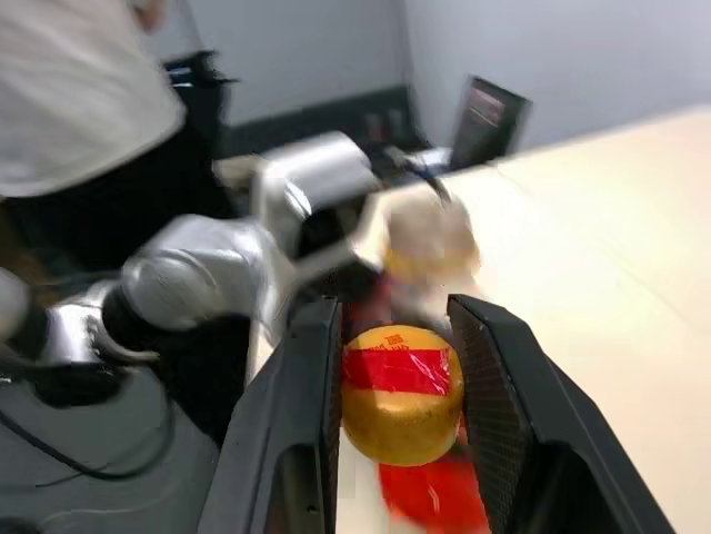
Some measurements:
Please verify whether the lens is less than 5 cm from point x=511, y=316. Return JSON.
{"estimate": false}

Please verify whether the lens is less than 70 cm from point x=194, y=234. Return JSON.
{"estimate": true}

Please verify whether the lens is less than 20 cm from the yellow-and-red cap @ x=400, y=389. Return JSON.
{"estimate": true}

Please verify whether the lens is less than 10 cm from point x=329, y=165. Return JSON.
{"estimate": false}

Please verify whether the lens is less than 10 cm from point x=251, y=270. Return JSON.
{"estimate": false}

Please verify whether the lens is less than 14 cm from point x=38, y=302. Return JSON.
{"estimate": false}

